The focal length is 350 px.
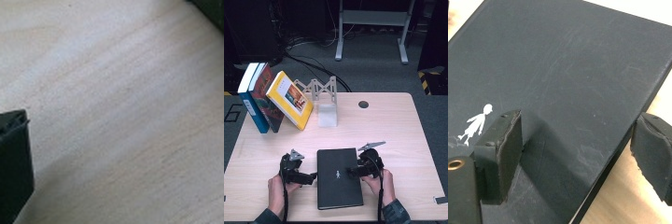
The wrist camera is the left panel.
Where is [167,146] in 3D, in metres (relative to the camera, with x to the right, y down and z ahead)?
(0.018, 0.011, 0.110)

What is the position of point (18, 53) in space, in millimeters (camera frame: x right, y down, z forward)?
(-31, -20, 124)

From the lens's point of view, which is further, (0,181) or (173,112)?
(173,112)

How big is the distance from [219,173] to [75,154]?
0.149 feet

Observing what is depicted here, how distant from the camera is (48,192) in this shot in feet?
0.349

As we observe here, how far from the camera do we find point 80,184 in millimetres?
107

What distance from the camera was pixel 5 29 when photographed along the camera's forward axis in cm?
12.8

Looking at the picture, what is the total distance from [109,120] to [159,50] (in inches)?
1.26

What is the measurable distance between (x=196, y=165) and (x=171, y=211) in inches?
0.64

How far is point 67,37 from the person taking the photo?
0.126 metres

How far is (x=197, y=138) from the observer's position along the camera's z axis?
0.111m

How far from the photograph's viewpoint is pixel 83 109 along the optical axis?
0.116 m

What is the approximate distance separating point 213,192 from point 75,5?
3.26 inches

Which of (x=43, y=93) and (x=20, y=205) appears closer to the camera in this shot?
(x=20, y=205)

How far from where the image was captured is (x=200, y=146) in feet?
0.361

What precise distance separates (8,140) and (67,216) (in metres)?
0.035

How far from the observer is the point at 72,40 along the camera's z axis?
4.95 inches

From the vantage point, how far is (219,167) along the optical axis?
4.23 inches

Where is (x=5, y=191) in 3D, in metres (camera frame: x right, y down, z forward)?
(-0.023, 0.017, 0.080)
